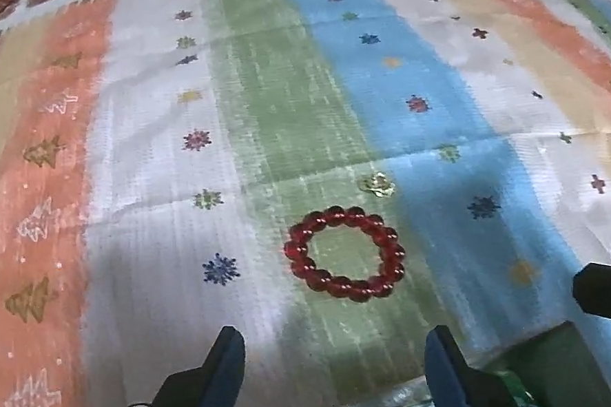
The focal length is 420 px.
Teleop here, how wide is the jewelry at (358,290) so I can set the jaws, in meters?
roughly 0.078 meters
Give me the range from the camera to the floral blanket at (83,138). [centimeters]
It's roughly 30.3 centimeters from the lens.
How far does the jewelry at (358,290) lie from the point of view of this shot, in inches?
Depth: 10.0 inches.
